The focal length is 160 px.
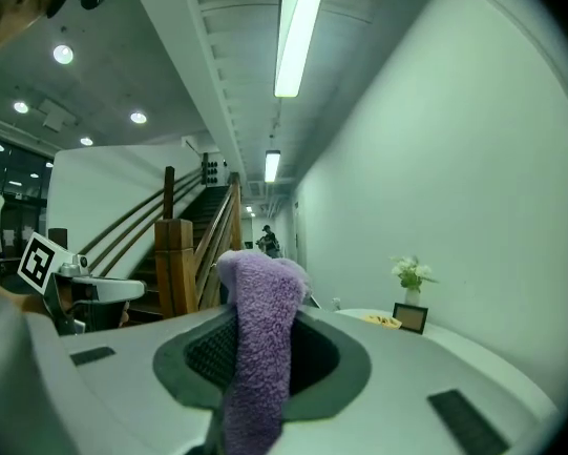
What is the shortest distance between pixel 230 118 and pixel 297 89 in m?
0.984

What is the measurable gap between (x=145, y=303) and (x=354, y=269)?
221.6 cm

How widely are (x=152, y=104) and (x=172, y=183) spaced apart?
2.767m

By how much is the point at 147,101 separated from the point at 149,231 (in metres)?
3.717

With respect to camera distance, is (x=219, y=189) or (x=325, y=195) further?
(x=219, y=189)

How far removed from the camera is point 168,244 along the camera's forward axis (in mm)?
670

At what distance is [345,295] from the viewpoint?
4.874 feet

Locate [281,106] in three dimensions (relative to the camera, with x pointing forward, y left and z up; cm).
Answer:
(153.3, -1.0, 135.9)

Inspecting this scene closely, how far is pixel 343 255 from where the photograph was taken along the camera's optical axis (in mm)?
1563

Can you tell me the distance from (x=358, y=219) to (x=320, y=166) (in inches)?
41.34

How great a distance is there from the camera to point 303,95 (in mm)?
1379

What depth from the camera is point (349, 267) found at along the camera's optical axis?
1456 mm

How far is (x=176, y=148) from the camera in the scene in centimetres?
294.6

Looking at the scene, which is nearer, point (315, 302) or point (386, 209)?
point (386, 209)

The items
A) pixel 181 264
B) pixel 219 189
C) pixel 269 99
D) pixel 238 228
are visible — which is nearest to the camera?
pixel 181 264

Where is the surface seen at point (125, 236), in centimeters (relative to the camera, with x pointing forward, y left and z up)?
(153.1, 214.3, -13.3)

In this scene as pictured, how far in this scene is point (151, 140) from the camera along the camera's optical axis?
11.960 ft

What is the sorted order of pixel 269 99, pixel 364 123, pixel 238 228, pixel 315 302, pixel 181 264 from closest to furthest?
pixel 181 264 < pixel 364 123 < pixel 269 99 < pixel 315 302 < pixel 238 228

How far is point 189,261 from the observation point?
2.519ft

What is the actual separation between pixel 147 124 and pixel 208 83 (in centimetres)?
484.8

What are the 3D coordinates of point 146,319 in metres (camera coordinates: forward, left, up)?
(1.123, 1.382, -0.970)

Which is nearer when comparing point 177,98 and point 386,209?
point 386,209

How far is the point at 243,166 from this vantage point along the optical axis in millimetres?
2742
